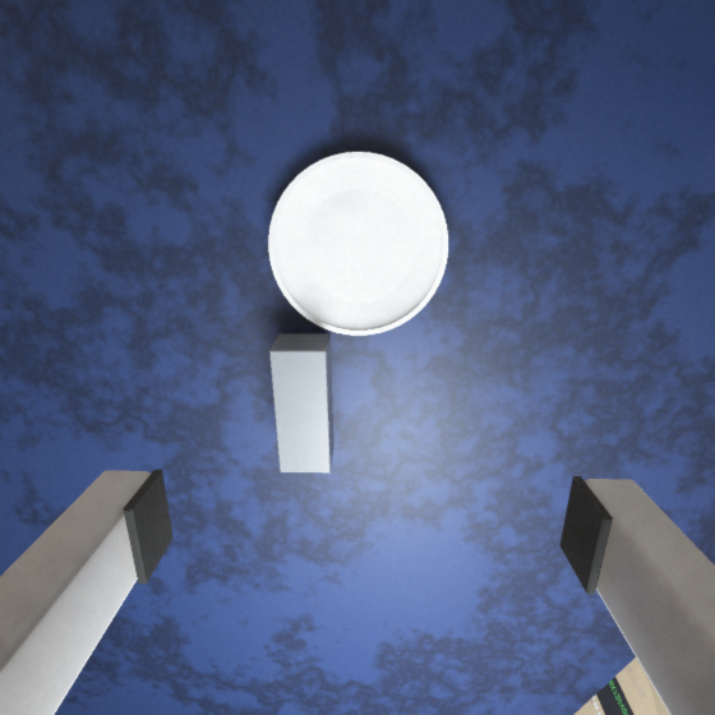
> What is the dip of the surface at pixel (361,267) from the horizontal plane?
0 degrees
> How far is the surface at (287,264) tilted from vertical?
68 degrees
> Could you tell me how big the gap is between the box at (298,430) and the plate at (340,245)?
0.7 cm
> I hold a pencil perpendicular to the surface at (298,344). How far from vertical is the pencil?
90 degrees
